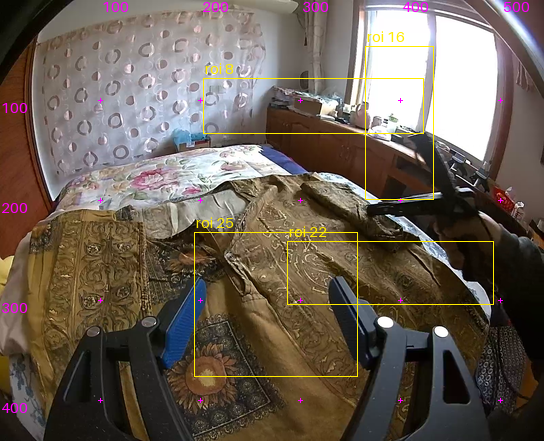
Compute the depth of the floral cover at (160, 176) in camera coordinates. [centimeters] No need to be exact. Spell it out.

Ninety-seven centimetres.

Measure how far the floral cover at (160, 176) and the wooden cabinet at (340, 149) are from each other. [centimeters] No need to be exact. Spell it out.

One hundred twenty-five centimetres.

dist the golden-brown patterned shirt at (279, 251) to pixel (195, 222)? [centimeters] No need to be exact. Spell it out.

Eleven centimetres.

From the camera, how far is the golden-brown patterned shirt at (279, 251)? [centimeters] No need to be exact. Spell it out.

Twenty-five centimetres.

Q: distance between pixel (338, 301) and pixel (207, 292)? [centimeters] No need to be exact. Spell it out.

Fourteen centimetres.

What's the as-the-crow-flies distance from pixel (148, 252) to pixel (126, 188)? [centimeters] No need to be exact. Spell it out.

Eighty-six centimetres.

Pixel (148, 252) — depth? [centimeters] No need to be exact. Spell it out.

Twenty-three centimetres.

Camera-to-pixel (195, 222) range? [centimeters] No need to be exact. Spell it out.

Twenty-five centimetres.

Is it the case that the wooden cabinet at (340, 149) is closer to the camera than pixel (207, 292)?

No.

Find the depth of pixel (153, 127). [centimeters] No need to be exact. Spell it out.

One hundred fifty-one centimetres.

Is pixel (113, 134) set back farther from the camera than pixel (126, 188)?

Yes.

